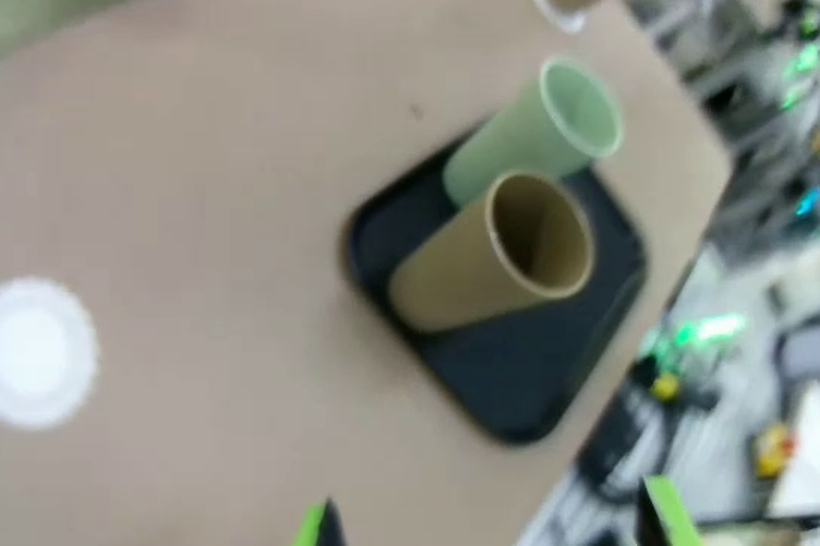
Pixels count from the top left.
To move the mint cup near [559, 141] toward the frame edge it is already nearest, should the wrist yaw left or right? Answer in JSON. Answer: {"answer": "left"}
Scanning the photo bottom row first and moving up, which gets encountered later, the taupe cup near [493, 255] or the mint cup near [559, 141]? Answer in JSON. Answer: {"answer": "the mint cup"}
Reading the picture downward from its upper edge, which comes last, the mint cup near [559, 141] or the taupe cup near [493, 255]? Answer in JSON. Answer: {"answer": "the taupe cup"}
